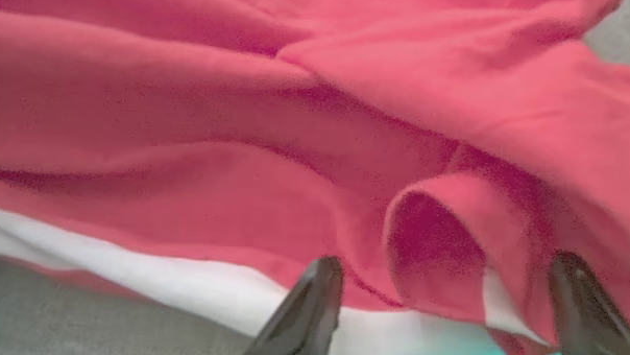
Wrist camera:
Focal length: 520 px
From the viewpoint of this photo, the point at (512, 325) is 96mm away.
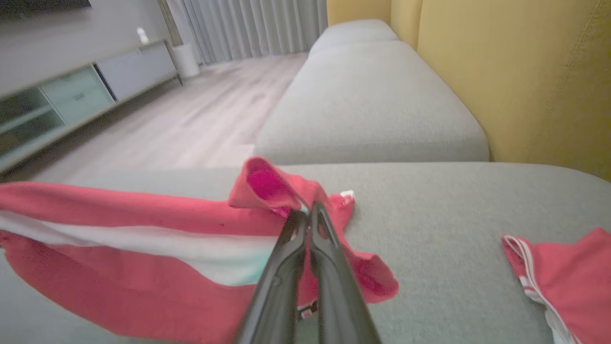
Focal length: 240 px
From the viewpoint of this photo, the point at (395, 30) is 1837mm away.
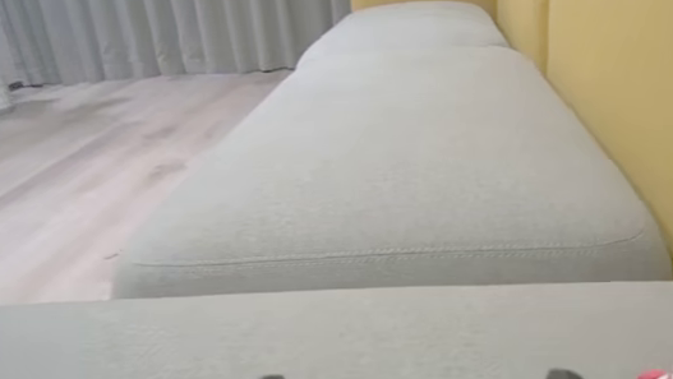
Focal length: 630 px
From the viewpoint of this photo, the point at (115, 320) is 423mm away.
